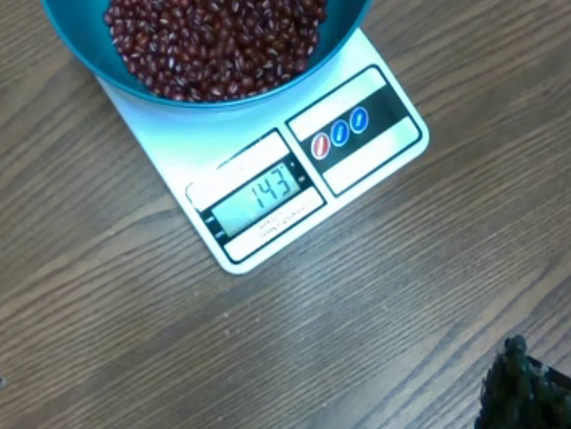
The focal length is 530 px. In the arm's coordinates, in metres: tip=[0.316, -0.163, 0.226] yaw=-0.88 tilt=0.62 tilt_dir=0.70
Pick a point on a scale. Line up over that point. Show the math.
Scale: at (381, 141)
Spot straight below the gripper: (247, 307)
Offset right in the image ≈ 0.082 m
Offset up in the image ≈ 0.101 m
Image right, in the arm's axes = (cos(yaw), sin(yaw)) = (cos(-0.88), sin(-0.88)) = (0.637, -0.771)
Image up, in the arm's axes = (-sin(yaw), cos(yaw)) = (0.771, 0.637)
Move = offset right × image right + offset up × image up = 0.082 × (0.637, -0.771) + 0.101 × (0.771, 0.637) = (0.130, 0.001) m
New position = tip + move = (0.316, -0.163) + (0.130, 0.001) = (0.446, -0.162) m
Length of the move = √(0.130² + 0.001²) = 0.130 m
Lined up already (within 0.02 m)? 0.130 ≥ 0.02, so no
